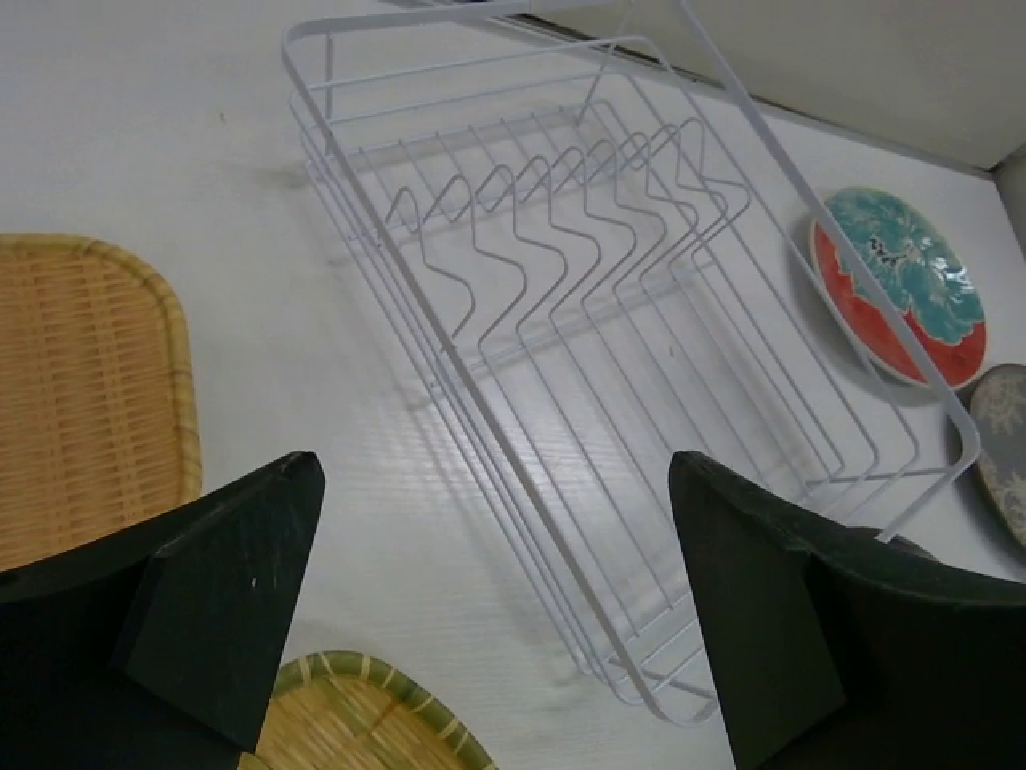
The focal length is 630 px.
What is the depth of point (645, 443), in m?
0.455
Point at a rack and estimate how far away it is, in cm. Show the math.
Location: (579, 265)
Endpoints: (439, 414), (797, 170)
Apparent size = sqrt((797 - 439)^2 + (414 - 170)^2) = 433 px
Physical size: about 30.8 cm
Depth = focal length * physical size / apparent size = 630 * 30.8 / 433 = 44.8 cm
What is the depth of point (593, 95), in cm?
57.2
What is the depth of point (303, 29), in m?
0.328
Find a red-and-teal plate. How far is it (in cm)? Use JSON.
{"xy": [909, 257], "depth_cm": 63.0}
